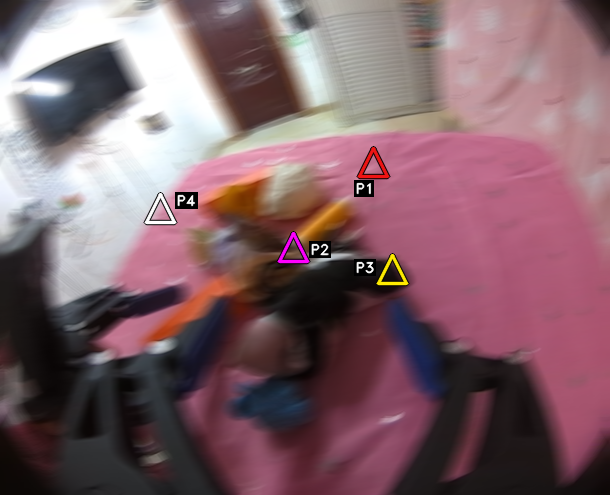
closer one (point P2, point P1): Point P2.
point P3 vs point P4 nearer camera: Point P3.
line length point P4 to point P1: 0.323 m.
